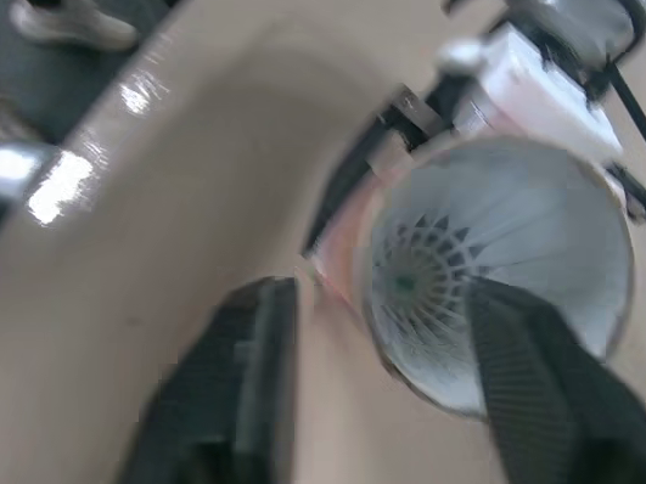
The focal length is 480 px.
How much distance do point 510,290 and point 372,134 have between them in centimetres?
10.7

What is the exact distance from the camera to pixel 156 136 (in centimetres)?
25.6

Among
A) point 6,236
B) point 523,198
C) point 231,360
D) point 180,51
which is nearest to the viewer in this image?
point 231,360

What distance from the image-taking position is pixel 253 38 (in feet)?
1.021

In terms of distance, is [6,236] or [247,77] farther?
[247,77]

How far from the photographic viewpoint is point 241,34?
310 mm

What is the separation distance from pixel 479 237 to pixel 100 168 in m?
0.186

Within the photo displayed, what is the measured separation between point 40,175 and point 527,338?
0.235 m

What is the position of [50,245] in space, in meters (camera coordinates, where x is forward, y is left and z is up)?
(0.214, 0.122, -0.001)

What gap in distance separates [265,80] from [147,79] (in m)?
0.069

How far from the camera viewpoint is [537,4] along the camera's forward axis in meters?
0.183

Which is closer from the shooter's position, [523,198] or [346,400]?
[523,198]

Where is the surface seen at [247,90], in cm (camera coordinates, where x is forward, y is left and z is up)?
(28.8, 4.6, 9.1)

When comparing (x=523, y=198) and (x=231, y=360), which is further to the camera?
(x=523, y=198)

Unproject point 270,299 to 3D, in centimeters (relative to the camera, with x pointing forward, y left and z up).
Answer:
(8.2, 0.9, -1.0)

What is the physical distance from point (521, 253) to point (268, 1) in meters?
0.270

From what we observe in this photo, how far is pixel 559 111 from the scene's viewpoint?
0.491 ft

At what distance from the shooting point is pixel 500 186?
143 mm

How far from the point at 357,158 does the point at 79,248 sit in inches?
5.21

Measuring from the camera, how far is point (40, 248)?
212 millimetres

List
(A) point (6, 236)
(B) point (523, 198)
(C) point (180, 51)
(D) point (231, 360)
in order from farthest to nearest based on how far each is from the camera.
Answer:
(C) point (180, 51) → (A) point (6, 236) → (B) point (523, 198) → (D) point (231, 360)

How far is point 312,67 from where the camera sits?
0.313 metres

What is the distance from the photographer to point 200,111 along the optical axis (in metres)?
0.271
